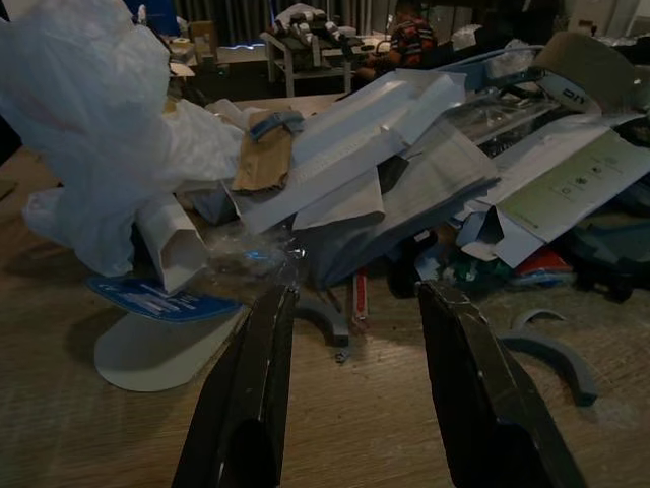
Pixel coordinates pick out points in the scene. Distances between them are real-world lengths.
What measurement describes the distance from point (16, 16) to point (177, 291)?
0.159 m

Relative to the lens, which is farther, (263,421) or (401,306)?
(401,306)

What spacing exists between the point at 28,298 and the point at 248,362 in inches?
10.44

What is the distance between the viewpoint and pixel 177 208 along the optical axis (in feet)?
0.895

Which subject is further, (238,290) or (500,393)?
(238,290)

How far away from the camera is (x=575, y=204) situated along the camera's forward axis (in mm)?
276

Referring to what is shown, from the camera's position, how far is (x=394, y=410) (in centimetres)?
20.1

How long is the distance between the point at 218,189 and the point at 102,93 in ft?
0.349

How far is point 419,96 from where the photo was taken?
0.311 m

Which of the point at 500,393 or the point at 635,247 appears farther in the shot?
the point at 635,247

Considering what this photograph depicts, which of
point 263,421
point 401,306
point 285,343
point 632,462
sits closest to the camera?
point 263,421

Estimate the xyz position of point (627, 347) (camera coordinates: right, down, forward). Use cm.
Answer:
(16.9, 5.9, 23.5)

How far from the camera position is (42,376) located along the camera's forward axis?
0.710ft

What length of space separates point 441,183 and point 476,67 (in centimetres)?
19.8

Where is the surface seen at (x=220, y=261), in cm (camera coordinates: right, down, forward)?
(-7.0, 1.2, 26.7)

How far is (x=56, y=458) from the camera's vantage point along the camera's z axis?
0.593ft

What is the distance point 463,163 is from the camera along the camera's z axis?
271 mm

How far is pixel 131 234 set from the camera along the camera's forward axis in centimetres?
27.8

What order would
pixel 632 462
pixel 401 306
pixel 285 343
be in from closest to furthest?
pixel 285 343
pixel 632 462
pixel 401 306

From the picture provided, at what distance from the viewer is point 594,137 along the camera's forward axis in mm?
310

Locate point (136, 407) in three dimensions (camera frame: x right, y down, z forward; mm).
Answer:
(-95, 81, 203)

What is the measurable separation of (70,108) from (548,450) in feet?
0.806

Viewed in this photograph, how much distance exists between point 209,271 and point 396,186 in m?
0.134
